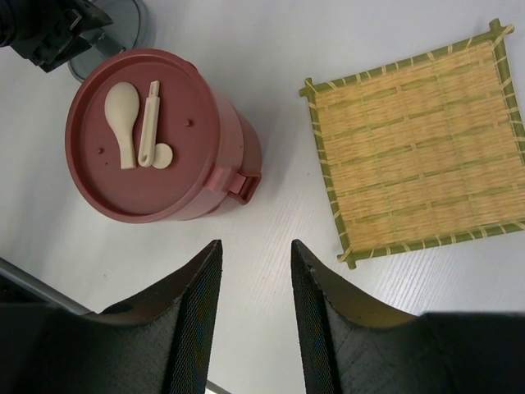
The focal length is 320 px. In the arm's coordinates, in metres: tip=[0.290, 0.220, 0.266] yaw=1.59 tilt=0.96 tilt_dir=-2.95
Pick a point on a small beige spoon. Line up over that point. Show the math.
Small beige spoon: at (120, 106)
Spot straight below the gripper: (306, 230)
Offset right in the image ≈ -0.139 m
Offset up in the image ≈ 0.106 m
Image right, in the arm's axes = (cos(yaw), sin(yaw)) = (cos(1.59), sin(1.59)) = (-0.019, 1.000)
Image up, in the arm's axes = (-sin(yaw), cos(yaw)) = (-1.000, -0.019)
Move = offset right × image right + offset up × image up = -0.139 × (-0.019, 1.000) + 0.106 × (-1.000, -0.019) = (-0.103, -0.141) m
New position = tip + move = (0.290, 0.220) + (-0.103, -0.141) = (0.187, 0.079) m
Length of the move = √((-0.103)² + (-0.141)²) = 0.175 m
Lined up before moving (within 0.02 m)? 0.175 ≥ 0.02, so no
